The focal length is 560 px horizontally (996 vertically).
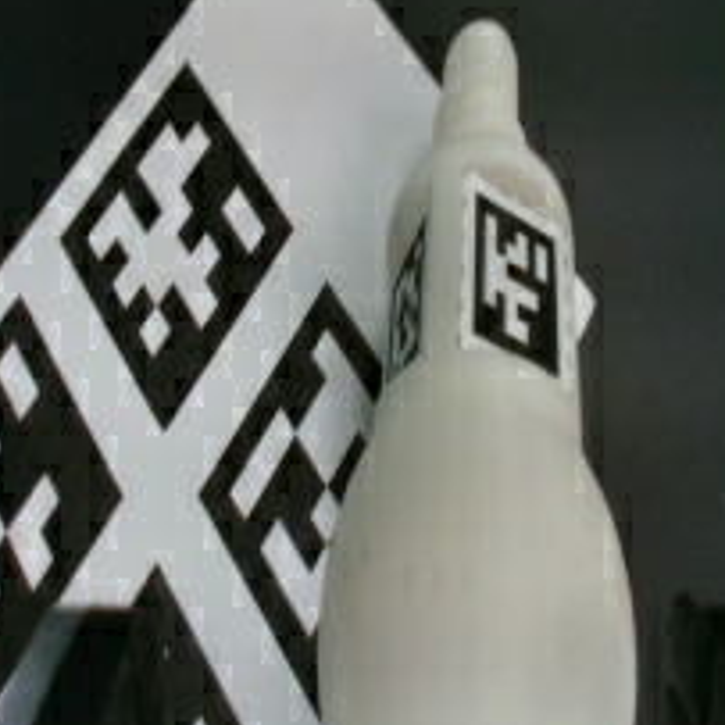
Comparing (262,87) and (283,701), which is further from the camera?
(262,87)

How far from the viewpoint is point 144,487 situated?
15.2cm

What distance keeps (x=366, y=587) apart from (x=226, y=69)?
12.1 cm

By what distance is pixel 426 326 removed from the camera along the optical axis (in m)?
0.109

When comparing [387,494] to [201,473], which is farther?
[201,473]

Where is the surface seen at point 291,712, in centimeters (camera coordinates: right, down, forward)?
(-1.7, 4.8, 14.0)

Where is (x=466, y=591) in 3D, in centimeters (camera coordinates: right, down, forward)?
(1.6, 2.0, 8.6)

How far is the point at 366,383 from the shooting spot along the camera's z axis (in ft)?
0.516

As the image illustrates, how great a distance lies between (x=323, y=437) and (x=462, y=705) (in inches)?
3.04

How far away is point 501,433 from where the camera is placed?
0.096 m

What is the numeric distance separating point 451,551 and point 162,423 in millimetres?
97

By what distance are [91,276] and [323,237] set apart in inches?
2.63

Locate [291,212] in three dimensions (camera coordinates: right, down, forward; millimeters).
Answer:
(-21, -25, 169)

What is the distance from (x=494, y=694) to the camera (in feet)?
0.272

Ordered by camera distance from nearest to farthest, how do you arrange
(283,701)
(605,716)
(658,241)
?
(605,716), (283,701), (658,241)

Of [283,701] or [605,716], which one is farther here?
[283,701]

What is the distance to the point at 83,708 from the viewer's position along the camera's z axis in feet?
0.222

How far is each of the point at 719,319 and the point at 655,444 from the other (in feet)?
0.101

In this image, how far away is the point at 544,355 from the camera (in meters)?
0.109

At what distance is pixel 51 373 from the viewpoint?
6.28 inches

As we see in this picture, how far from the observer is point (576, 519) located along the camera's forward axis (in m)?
0.092

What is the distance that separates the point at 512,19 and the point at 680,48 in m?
0.054

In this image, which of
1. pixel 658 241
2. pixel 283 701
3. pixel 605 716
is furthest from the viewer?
pixel 658 241
